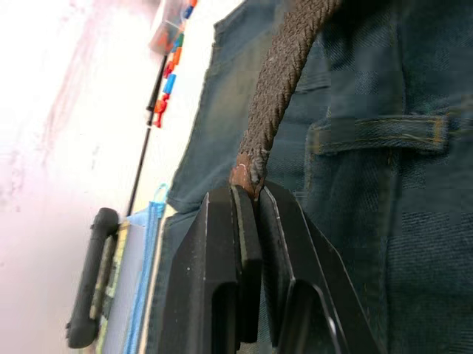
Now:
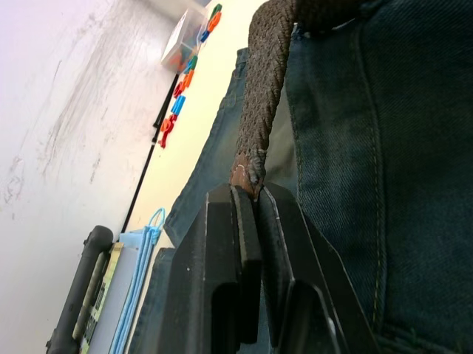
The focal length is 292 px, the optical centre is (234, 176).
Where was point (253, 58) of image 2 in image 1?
moved
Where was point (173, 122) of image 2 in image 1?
[166, 100]
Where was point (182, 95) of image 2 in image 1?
[173, 73]
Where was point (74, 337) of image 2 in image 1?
[92, 317]
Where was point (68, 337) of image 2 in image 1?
[86, 317]
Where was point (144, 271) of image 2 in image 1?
[153, 244]
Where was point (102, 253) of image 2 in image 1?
[110, 236]
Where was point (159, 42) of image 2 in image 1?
[144, 24]
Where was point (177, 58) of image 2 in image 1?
[164, 38]
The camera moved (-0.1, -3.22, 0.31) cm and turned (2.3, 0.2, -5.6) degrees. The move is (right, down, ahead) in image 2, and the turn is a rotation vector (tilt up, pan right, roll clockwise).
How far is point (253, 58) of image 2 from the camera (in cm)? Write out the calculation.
In image 1: it moved, so can't triangulate
Estimated depth ≈ 11.5 cm
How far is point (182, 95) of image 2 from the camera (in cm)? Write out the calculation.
In image 1: (173, 73)
Lens distortion: small
With the camera's turn undone = (173, 73) rotated by (-2.3, -0.2, 5.6) degrees = (182, 81)
Shift in y = 81 - 95 = -14 px
Pixels from centre = 81 - 176 = -95 px
Depth = (focal length · move down - pixels from centre · move ahead) / shift = (292 · (-3.22) - (-95) · 0.31) / (-14) = (-940.24 - (-29.45)) / (-14) = -910.79 / (-14) = 65.1 cm
